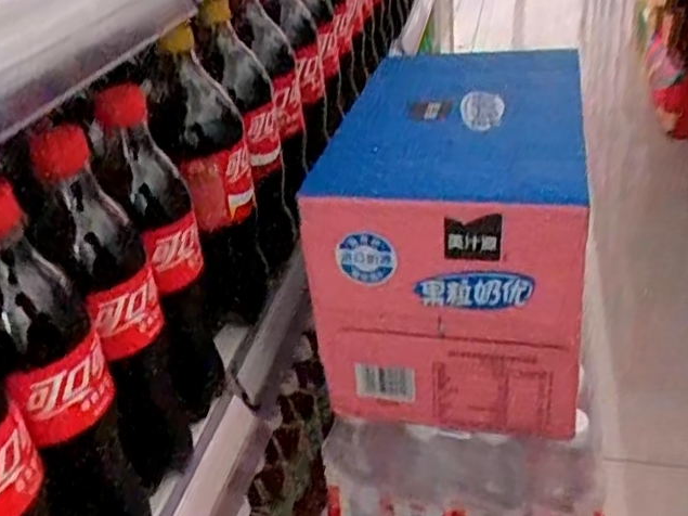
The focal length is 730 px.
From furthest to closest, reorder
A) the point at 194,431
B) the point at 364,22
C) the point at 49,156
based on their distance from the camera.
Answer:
the point at 364,22, the point at 194,431, the point at 49,156

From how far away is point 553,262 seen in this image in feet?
1.598

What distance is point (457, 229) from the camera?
482 mm

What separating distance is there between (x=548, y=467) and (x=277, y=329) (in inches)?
9.66

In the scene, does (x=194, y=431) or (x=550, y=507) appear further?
(x=550, y=507)

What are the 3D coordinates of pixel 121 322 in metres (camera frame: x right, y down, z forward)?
(-0.123, 0.036, 0.398)

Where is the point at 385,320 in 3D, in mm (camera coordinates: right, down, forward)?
(31, 47, 545)

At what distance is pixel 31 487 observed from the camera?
320 mm

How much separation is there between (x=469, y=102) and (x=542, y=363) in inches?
8.62

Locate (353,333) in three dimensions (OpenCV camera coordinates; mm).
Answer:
(7, 58, 564)

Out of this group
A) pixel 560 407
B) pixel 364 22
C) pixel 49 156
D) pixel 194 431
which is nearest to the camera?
pixel 49 156

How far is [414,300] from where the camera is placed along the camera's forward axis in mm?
528

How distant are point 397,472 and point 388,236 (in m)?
0.232

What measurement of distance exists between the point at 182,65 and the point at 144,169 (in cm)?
10.5

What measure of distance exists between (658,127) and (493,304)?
15.6 cm

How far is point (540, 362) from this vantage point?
1.747 feet

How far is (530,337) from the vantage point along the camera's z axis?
521 mm

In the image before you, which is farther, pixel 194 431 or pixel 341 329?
pixel 341 329

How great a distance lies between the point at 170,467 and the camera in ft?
1.585

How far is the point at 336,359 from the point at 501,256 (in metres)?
0.169

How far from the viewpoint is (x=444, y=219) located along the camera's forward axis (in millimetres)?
478

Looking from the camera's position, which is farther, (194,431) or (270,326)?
(270,326)

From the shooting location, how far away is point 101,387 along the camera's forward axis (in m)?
0.368
